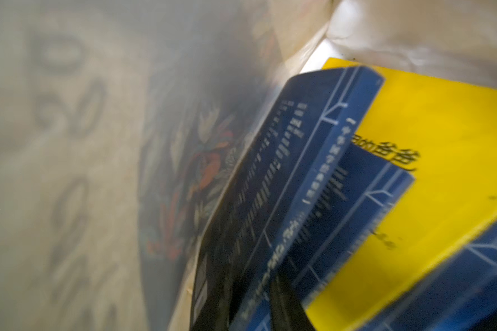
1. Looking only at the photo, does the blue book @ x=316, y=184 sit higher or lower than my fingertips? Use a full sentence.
In the photo, the blue book @ x=316, y=184 appears higher than the fingertips.
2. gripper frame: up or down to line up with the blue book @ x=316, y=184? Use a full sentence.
To aim directly at the blue book @ x=316, y=184, the end effector must shift, in its own frame, up.
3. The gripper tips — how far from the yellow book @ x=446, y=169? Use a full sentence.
The yellow book @ x=446, y=169 is located 0.103 m from the end effector's fingertips.
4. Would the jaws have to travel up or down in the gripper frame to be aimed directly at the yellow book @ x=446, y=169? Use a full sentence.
In the tool frame, pointing straight at the yellow book @ x=446, y=169 requires the gripper to move up.
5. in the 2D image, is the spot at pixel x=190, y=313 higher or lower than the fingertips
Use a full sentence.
The spot at pixel x=190, y=313 is lower in the 2D image.
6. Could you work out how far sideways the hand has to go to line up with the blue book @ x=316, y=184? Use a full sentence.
The lateral offset of the blue book @ x=316, y=184 from the gripper fingertips is 0.026 m right.
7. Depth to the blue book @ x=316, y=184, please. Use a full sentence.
The blue book @ x=316, y=184 lies at roughly 0.083 m from the camera.
